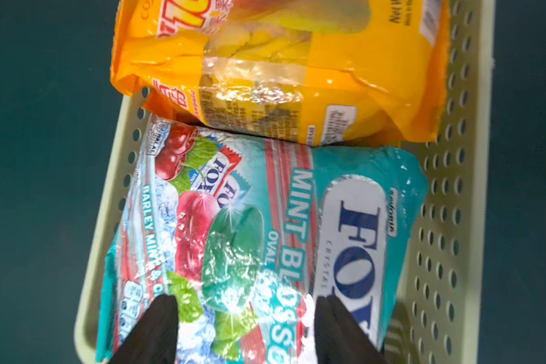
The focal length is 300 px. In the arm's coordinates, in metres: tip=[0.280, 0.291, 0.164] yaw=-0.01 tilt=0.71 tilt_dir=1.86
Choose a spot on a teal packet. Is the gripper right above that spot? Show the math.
Teal packet: at (242, 225)
Going straight down, the gripper lands at: (266, 281)
Gap right in the picture ~ -0.010 m
Gap up in the picture ~ 0.024 m
Picture right, in the arm's axes = (cos(yaw), sin(yaw)) = (cos(-0.01), sin(-0.01)) = (1.000, -0.010)
Picture up, in the arm's axes = (-sin(yaw), cos(yaw)) = (0.010, 1.000)
Move = gap right * picture right + gap up * picture up = -0.010 * (1.000, -0.010) + 0.024 * (0.010, 1.000) = (-0.010, 0.024) m
New position = tip + move = (0.280, 0.291) + (-0.010, 0.024) = (0.270, 0.315) m
Length of the move = sqrt((-0.010)**2 + 0.024**2) = 0.026 m
Lined up (within 0.02 m)? 0.026 >= 0.02, so no
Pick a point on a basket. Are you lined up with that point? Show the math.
Basket: at (451, 206)
Going straight down, the gripper lands at: (266, 281)
Gap right in the picture ~ 0.099 m
Gap up in the picture ~ 0.034 m
Picture right, in the arm's axes = (cos(yaw), sin(yaw)) = (cos(-0.01), sin(-0.01)) = (1.000, -0.010)
Picture up, in the arm's axes = (-sin(yaw), cos(yaw)) = (0.010, 1.000)
Move = gap right * picture right + gap up * picture up = 0.099 * (1.000, -0.010) + 0.034 * (0.010, 1.000) = (0.099, 0.033) m
New position = tip + move = (0.280, 0.291) + (0.099, 0.033) = (0.379, 0.324) m
Length of the move = sqrt(0.099**2 + 0.033**2) = 0.104 m
Lined up (within 0.02 m)? 0.104 >= 0.02, so no
